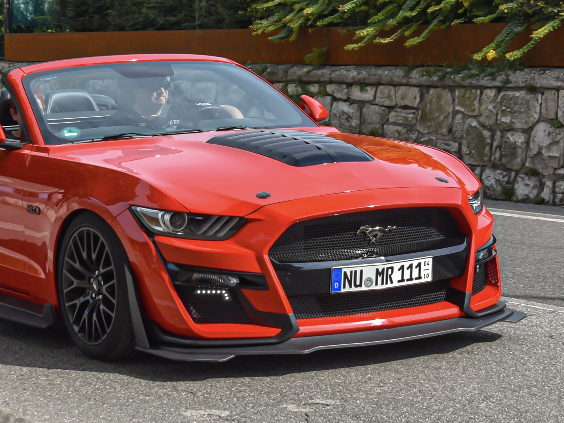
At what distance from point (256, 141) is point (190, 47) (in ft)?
38.2

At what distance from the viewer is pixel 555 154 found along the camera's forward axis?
12.2m

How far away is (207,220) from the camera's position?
4974 mm

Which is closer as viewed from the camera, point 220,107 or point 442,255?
point 442,255

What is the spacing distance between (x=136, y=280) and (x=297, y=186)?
815 millimetres

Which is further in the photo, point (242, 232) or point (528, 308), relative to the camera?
point (528, 308)

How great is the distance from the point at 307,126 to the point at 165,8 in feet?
38.9

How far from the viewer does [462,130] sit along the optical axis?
43.2 ft

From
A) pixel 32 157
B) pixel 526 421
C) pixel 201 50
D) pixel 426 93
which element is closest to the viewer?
pixel 526 421

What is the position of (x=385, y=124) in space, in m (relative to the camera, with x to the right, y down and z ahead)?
(1.25, -1.06, 14.12)

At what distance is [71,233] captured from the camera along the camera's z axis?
17.7 feet

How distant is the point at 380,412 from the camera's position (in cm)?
463

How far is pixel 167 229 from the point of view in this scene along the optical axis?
497 centimetres

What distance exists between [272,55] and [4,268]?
10.2 meters

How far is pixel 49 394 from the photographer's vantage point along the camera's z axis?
195 inches

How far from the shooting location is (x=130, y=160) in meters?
5.43

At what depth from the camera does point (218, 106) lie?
6575mm

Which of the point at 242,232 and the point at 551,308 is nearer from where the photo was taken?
the point at 242,232

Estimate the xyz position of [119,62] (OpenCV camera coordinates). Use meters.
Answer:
(-0.94, -0.86, 6.63)

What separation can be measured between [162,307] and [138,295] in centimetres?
15

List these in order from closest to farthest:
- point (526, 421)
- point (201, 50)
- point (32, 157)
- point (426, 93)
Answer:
point (526, 421) < point (32, 157) < point (426, 93) < point (201, 50)

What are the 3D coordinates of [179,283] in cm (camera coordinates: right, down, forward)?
(-44, 31, 495)

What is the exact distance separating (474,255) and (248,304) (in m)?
1.15
